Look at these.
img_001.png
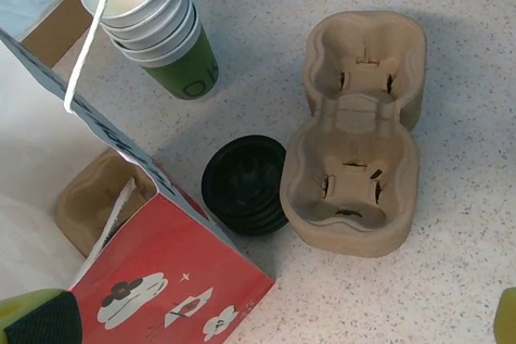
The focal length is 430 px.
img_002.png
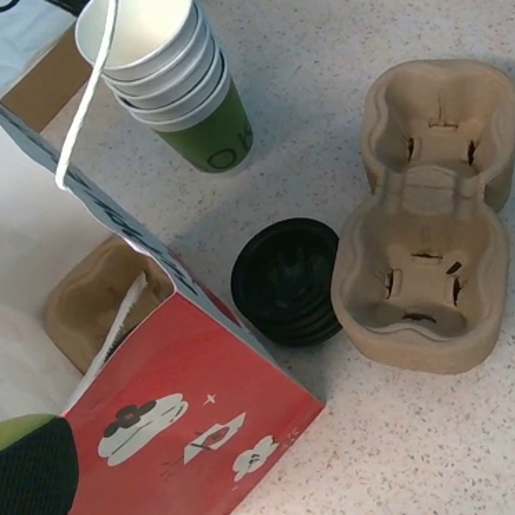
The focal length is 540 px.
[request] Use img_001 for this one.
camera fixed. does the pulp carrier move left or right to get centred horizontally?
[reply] right
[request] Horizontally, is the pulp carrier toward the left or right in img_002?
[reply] left
